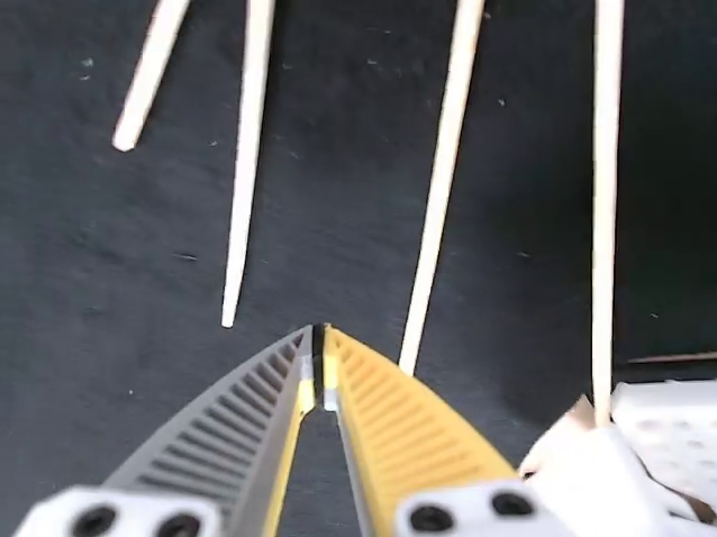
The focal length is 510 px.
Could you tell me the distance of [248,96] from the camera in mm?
161

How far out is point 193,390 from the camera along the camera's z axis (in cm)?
20.5

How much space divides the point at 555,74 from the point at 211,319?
14.2 centimetres

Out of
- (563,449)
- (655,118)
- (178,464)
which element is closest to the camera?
(178,464)

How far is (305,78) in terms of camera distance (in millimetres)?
158

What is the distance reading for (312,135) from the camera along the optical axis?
0.16 metres

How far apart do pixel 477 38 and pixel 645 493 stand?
0.14 m

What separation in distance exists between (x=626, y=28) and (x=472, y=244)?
0.07 metres

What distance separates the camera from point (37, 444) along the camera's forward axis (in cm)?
22.8

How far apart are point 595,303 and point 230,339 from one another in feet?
0.42

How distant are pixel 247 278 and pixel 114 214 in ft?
0.17

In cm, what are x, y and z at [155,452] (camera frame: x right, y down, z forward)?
(-3.4, 3.0, 8.5)

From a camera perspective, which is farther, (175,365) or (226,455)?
(175,365)

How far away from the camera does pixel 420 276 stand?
176mm

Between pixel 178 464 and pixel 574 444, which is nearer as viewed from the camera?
pixel 178 464

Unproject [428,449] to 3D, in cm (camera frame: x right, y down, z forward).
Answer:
(1.2, 3.2, 9.0)

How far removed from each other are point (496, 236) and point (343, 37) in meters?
0.08

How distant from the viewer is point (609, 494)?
155mm

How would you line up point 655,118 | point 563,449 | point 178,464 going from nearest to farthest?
point 178,464 → point 655,118 → point 563,449

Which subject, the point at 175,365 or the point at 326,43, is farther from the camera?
the point at 175,365

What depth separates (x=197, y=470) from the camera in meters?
0.08

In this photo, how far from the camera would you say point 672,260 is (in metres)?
0.16

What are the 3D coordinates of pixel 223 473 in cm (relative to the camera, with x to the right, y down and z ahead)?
(-2.2, 3.3, 8.2)
